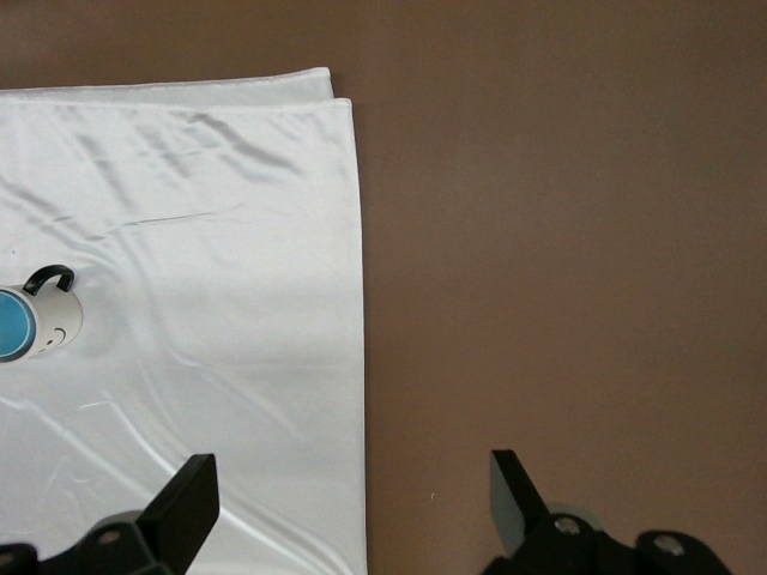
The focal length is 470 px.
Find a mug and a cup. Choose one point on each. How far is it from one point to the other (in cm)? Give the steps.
Mug: pixel (54, 321), depth: about 57.3 cm
Cup: pixel (12, 326), depth: about 52.4 cm
Difference in the image plane: about 1.2 cm
Depth difference = 57.3 - 52.4 = 4.9 cm
Distance = sqrt(difference in the image plane^2 + depth difference^2) = sqrt(1.2^2 + 4.9^2) = 5.0 cm
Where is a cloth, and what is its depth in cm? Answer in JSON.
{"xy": [216, 240], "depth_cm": 60.2}
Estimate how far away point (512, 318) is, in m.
0.609
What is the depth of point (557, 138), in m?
0.584
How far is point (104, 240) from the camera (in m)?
0.604
